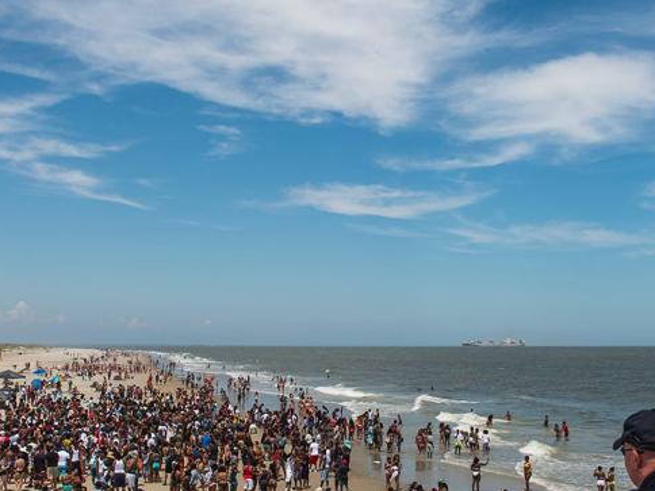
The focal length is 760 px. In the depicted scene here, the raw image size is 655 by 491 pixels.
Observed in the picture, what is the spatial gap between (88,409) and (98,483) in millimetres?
22220

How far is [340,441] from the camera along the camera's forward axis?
31564mm

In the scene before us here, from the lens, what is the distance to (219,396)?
64.9 meters

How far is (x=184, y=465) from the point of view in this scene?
80.5 feet

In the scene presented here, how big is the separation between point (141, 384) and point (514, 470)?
45.2 metres

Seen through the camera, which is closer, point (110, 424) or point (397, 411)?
point (110, 424)

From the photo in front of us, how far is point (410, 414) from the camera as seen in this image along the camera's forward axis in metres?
56.9

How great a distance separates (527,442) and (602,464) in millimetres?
6925

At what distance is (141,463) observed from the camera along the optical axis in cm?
2818

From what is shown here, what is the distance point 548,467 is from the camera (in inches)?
1345

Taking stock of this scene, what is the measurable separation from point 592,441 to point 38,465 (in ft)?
99.5

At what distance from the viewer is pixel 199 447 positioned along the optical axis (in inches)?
1202

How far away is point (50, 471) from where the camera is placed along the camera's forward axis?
2608cm

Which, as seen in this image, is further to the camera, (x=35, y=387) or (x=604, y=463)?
(x=35, y=387)

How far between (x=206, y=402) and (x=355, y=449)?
514 inches

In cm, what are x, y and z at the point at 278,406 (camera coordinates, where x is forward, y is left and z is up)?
(6169, 397, -1311)

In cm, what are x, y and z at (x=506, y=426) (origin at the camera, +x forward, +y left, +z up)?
(4964, -1176, -1194)

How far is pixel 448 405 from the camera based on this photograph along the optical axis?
6526 centimetres

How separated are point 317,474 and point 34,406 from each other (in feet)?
68.9

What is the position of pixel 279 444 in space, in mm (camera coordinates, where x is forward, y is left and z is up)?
(31623, 1983, -8301)

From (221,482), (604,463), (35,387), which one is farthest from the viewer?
(35,387)

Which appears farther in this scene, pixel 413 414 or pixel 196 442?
pixel 413 414

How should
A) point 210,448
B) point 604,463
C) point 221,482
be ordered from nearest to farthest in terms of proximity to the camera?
1. point 221,482
2. point 210,448
3. point 604,463
